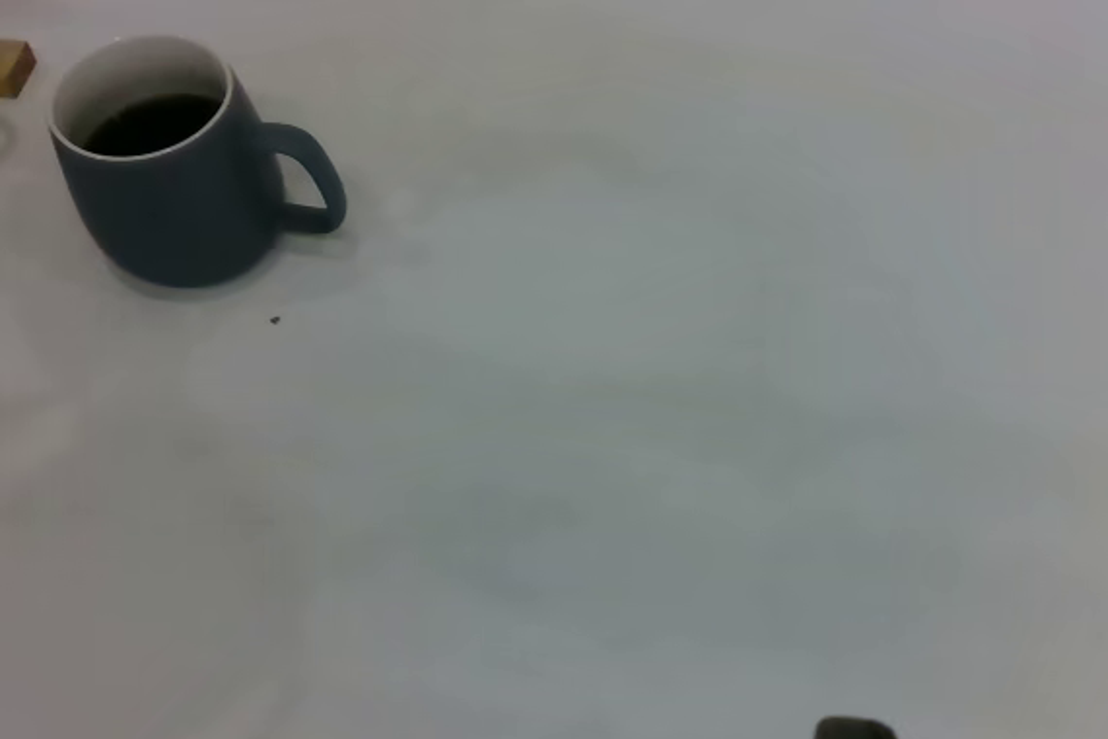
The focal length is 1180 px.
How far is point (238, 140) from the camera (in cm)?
54.5
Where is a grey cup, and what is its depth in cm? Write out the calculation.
Pixel: (166, 175)
Endpoints: (76, 207), (260, 119)
Span in the image = √((260 - 76)² + (207 - 119)²) = 204 px
Actual span ≈ 9.7 cm
Distance from the camera = focal length · actual span / span in the image = 1180 · 9.7 / 204 = 56.1 cm
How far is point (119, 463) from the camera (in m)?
0.540
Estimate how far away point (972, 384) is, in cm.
57.2
